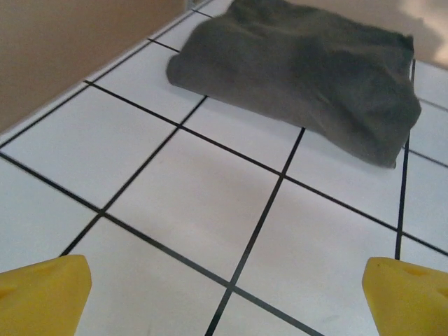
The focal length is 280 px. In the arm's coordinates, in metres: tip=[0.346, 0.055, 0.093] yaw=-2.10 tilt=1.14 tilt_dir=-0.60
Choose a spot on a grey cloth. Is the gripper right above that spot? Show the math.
Grey cloth: pixel (327, 73)
Where the gripper would land: (202, 318)
Error right in the picture: about 0.095 m
Error up in the picture: about 0.186 m
Picture right, in the arm's axes = (cos(yaw), sin(yaw)) = (cos(-2.10), sin(-2.10)) = (-0.505, -0.863)
Picture up, in the arm's axes = (-sin(yaw), cos(yaw)) = (0.863, -0.505)
Move = error right * picture right + error up * picture up = 0.095 * (-0.505, -0.863) + 0.186 * (0.863, -0.505) = (0.113, -0.176) m
Goal = tip + move = (0.346, 0.055) + (0.113, -0.176) = (0.459, -0.121) m
Distance to move = sqrt(0.113^2 + (-0.176)^2) = 0.209 m
Lined up (within 0.02 m)? 0.209 >= 0.02, so no
